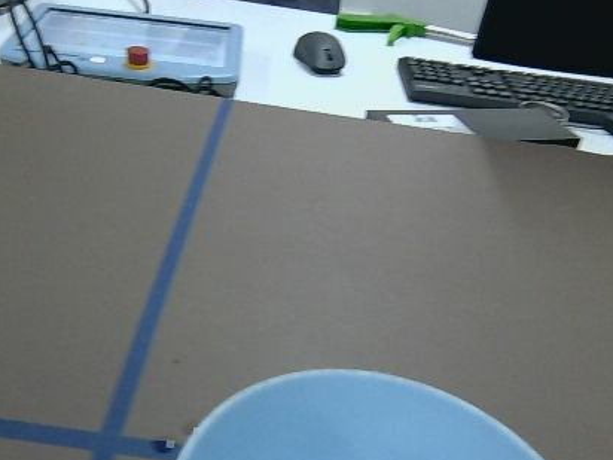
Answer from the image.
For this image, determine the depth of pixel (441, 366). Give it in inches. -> about 15.0 inches
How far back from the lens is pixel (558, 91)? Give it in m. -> about 0.859 metres
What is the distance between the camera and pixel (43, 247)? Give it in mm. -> about 410 millimetres
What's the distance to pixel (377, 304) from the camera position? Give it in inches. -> about 16.6 inches
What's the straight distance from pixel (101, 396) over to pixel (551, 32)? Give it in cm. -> about 60.4 centimetres
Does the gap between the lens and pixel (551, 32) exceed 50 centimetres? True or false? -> true
